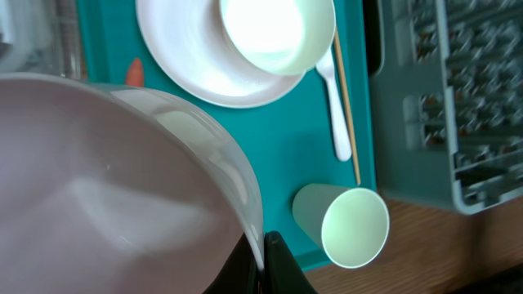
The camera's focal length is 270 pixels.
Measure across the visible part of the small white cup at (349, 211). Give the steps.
True size: about 7.2 cm
Edge pixels: (316, 243), (371, 191)
Apparent size = sqrt((371 - 316)^2 + (243 - 191)^2) = 76 px
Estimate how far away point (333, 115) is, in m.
0.322
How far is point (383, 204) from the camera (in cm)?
25.5
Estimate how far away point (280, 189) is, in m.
0.311
